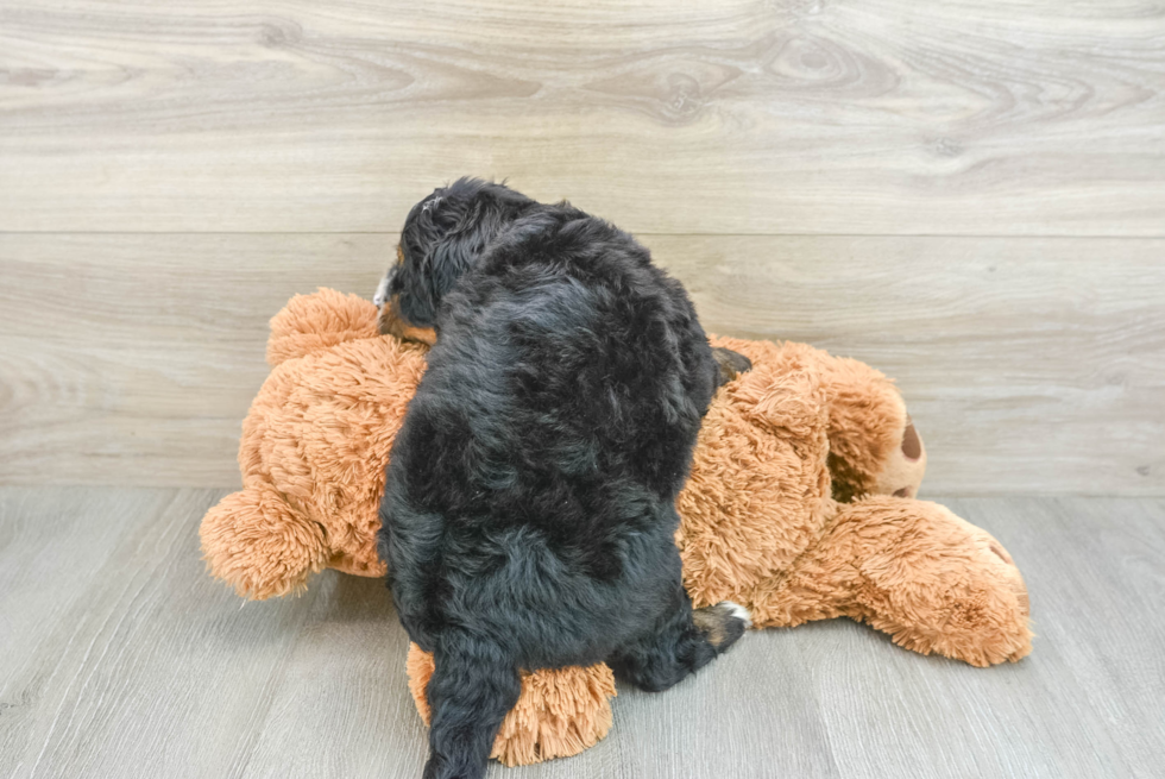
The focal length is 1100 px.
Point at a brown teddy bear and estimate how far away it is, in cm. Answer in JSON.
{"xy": [736, 533], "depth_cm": 72.4}
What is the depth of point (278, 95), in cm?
78.9
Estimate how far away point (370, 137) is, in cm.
79.6
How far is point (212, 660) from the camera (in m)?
0.74
